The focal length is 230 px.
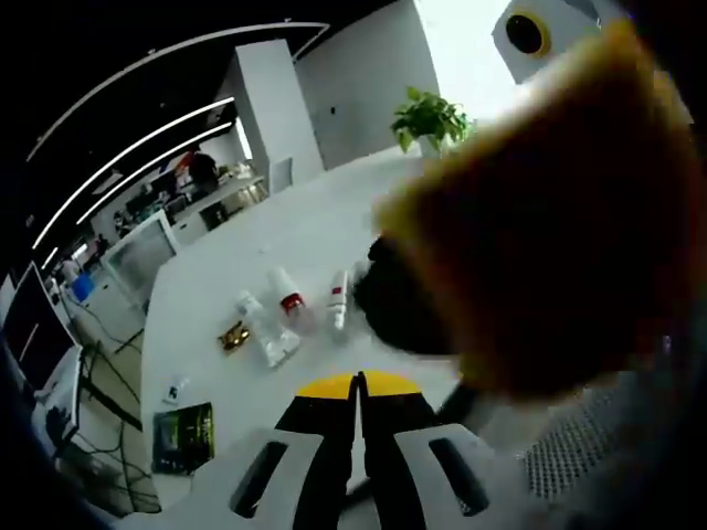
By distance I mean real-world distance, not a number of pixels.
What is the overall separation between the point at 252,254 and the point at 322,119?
345.5 centimetres

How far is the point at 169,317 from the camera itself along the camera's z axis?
0.457 meters

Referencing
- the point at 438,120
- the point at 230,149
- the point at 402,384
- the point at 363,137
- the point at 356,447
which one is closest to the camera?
the point at 402,384

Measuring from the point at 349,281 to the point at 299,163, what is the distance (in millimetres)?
2840

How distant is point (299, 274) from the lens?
46.7 cm

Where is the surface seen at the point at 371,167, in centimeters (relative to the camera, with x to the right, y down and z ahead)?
(7.0, -49.3, 111.7)

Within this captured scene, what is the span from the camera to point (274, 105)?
2255 mm

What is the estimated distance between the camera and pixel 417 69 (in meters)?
1.828

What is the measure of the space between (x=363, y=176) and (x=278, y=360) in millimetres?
892

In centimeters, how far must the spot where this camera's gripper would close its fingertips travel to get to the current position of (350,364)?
16.3

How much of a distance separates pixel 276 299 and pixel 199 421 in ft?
0.861

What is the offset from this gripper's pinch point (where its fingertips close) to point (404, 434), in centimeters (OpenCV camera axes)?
(1.7, 0.1, -6.8)

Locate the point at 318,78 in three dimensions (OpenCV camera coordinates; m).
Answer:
(-0.598, -2.840, 2.723)

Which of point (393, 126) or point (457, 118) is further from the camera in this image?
point (393, 126)

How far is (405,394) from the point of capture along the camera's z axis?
3.26 inches

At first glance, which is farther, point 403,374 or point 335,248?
point 335,248

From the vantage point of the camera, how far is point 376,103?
2447 millimetres

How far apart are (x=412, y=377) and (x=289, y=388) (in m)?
0.152

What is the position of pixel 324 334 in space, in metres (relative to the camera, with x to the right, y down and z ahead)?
(-0.048, 0.099, 0.322)

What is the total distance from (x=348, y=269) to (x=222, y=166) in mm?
5777

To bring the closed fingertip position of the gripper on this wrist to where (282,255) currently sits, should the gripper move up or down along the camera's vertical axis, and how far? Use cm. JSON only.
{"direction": "up", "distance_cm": 7.3}

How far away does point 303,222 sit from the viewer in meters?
0.701

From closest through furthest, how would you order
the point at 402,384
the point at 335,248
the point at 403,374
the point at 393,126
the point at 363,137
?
the point at 402,384 → the point at 403,374 → the point at 335,248 → the point at 393,126 → the point at 363,137

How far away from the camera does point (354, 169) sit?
115.9 centimetres

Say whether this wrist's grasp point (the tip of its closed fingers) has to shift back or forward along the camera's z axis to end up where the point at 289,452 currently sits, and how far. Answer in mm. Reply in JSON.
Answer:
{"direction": "back", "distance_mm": 75}

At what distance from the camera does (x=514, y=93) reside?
1.319 metres

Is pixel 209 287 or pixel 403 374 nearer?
pixel 403 374
